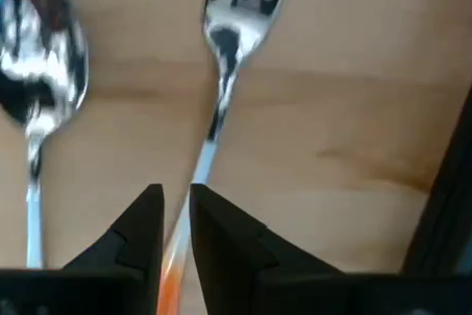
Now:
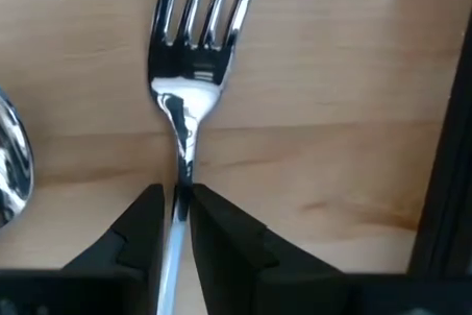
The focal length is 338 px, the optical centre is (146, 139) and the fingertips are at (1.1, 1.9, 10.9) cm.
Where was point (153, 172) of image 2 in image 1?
[194, 98]
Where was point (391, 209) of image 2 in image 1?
[406, 168]
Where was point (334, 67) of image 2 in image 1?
[367, 21]
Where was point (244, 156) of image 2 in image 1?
[275, 95]
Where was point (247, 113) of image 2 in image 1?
[283, 53]
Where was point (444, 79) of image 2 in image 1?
out of view
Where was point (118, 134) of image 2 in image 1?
[168, 60]
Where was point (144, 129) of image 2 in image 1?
[191, 59]
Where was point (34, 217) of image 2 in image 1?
[84, 126]
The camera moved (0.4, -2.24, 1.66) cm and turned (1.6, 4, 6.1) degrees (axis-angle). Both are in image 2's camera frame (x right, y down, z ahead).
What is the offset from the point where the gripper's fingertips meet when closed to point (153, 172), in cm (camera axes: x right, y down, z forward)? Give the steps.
Match in image 1: (194, 98)
Lens distortion: small
Without the rotation = (194, 98) rotated by (-1.6, -4, -6.1) degrees = (166, 104)
Shift in y = 104 − 172 = -68 px
Pixels from centre = 104 − 139 = -35 px
Depth = (focal length × move down − pixels from centre × move ahead) ÷ shift = (338 × (-2.24) − (-35) × 1.66) ÷ (-68) = (-757.12 − (-58.1)) ÷ (-68) = -699.02 ÷ (-68) = 10.3 cm
Right of the camera = (x − centre x) × depth ÷ focal length = (153 − 146) × 10.3 ÷ 338 = 0.2 cm
Down from the camera = (y − centre y) × depth ÷ focal length = (172 − 139) × 10.3 ÷ 338 = 1.0 cm
Offset = (right, down, depth) − fingertips = (0.2, 1.0, 10.3) − (1.1, 1.9, 10.9) = (-0.9, -0.9, -0.6) cm
Between the fingers? maybe
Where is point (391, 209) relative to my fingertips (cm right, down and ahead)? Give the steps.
Match in image 1: (406, 168)
Lens distortion: small
Without the rotation = (406, 168) rotated by (-1.6, -4, -6.1) degrees = (373, 151)
Shift in y = 151 − 209 = -58 px
Pixels from centre = 151 − 139 = 12 px
Depth = (focal length × move down − pixels from centre × move ahead) ÷ shift = (338 × (-2.24) − 12 × 1.66) ÷ (-58) = (-757.12 − 19.92) ÷ (-58) = -777.04 ÷ (-58) = 13.4 cm
Right of the camera ≈ 9.9 cm
Down from the camera ≈ 2.8 cm
Offset = (right, down, depth) − fingertips = (9.9, 2.8, 13.4) − (1.1, 1.9, 10.9) = (8.8, 0.9, 2.5) cm
Between the fingers? no
